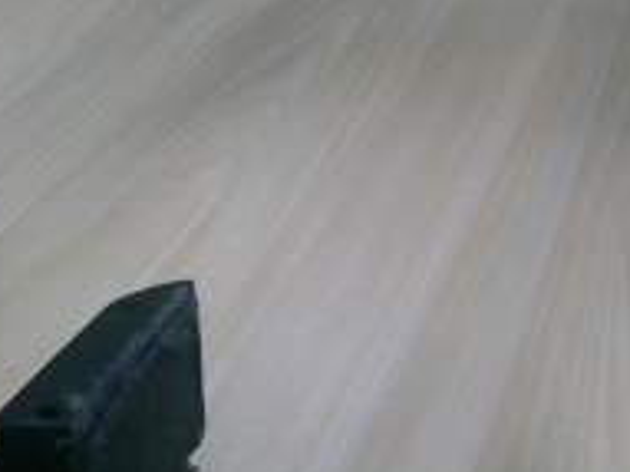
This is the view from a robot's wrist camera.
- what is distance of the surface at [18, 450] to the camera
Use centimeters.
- 6.7 centimeters
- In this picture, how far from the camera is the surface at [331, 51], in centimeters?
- 33.9 centimeters
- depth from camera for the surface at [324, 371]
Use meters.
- 0.206 meters
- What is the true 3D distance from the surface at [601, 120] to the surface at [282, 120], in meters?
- 0.130 meters
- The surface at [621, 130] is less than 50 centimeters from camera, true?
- yep
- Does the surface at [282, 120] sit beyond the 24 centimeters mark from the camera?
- yep
